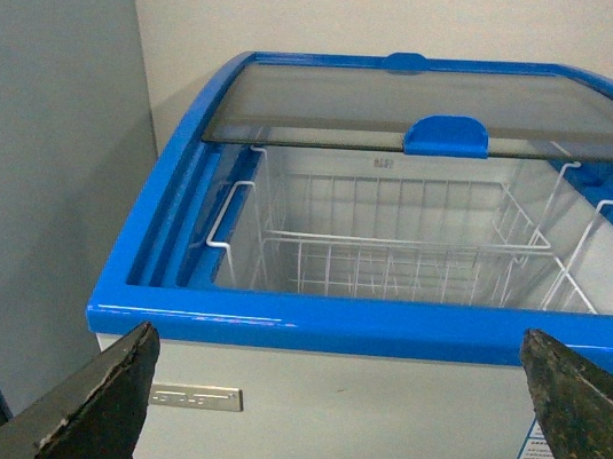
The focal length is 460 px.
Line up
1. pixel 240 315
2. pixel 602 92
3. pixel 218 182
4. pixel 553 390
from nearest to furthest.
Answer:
pixel 553 390
pixel 240 315
pixel 218 182
pixel 602 92

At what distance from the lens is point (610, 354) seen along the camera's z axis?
258 millimetres

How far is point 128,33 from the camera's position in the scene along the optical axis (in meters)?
0.750

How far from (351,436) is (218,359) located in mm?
108

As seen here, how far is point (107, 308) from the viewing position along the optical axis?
0.272 meters

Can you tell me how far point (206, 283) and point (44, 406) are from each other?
27.7 centimetres

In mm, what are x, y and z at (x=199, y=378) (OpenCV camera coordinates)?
(-71, 100, 301)

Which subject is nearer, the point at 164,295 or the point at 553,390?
the point at 553,390

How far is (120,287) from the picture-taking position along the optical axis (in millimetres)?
285

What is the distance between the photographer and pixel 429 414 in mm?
296

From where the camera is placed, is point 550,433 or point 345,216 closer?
point 550,433

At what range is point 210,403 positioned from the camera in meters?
0.311

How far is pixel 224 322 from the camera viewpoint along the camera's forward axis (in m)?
0.266

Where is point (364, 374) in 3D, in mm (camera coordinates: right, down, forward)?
(37, 91, 285)

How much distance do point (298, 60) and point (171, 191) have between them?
0.410 metres

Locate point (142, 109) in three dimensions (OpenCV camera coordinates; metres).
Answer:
(-0.295, -0.217, 0.824)

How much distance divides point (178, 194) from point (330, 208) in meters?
0.451

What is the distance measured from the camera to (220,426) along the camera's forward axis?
320 millimetres

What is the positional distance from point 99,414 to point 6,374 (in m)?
0.509

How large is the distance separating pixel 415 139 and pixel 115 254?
28.9 centimetres

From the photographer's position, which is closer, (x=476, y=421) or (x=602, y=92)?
(x=476, y=421)

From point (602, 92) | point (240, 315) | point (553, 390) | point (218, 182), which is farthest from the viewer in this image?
point (602, 92)

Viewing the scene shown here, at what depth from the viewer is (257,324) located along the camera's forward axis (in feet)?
0.869
